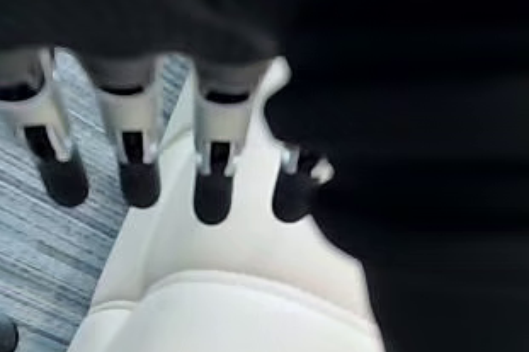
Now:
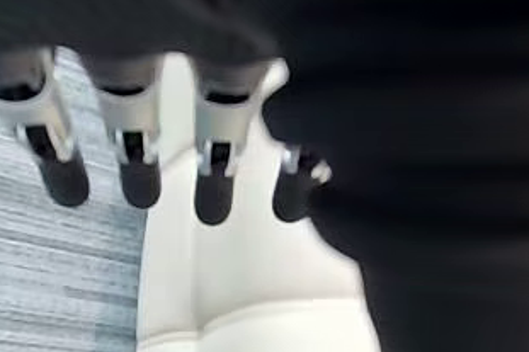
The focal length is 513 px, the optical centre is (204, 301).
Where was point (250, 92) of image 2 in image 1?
on the gripper
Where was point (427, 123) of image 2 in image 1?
on the gripper
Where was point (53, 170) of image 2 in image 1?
on the gripper
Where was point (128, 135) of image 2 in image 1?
on the gripper
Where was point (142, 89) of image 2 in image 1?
on the gripper
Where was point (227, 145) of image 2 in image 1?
on the gripper
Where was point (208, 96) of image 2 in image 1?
on the gripper
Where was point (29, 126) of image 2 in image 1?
on the gripper
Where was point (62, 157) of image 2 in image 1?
on the gripper
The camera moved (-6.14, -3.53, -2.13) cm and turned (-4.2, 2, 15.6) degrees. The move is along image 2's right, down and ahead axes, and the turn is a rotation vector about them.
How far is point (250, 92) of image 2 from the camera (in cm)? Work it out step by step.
In image 1: it moves with the camera, so can't triangulate
Estimated depth ≈ 11.1 cm
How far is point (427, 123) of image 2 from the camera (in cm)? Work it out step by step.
In image 1: it moves with the camera, so can't triangulate
Estimated depth ≈ 4.5 cm
